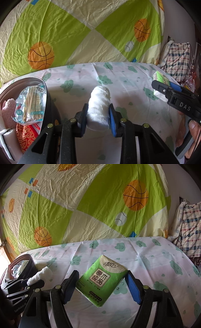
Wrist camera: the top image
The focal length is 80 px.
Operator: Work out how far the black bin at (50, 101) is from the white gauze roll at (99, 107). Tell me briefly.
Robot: Straight line: 9.0 cm.
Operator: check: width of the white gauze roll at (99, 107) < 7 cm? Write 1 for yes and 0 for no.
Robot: 1
